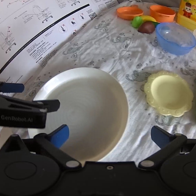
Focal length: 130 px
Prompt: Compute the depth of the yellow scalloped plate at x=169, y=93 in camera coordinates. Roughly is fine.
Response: 21 centimetres

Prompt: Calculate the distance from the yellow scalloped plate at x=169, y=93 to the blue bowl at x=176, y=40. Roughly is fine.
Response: 18 centimetres

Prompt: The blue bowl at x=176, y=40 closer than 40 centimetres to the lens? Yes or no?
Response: yes

